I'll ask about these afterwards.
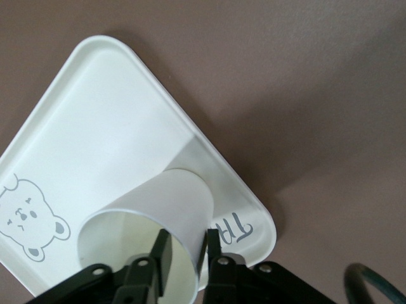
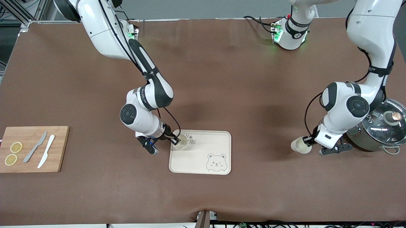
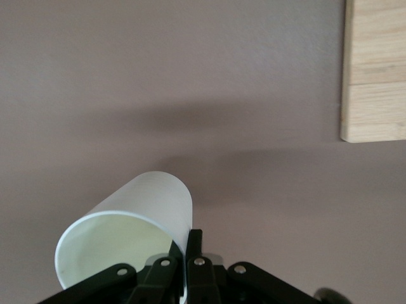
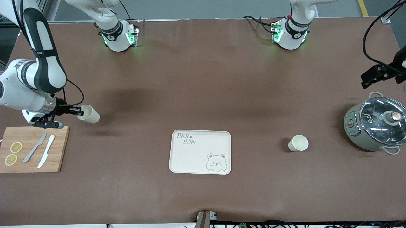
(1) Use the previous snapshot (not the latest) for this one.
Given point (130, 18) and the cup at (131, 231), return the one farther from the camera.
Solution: The farther one is point (130, 18).
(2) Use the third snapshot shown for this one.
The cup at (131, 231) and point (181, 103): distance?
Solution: Approximately 13.4 centimeters.
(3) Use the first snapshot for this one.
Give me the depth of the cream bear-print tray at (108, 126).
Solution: Its depth is about 20.7 centimeters.
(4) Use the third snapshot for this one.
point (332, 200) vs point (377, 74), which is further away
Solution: point (332, 200)
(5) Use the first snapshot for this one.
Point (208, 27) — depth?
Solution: 16.7 centimeters from the camera.
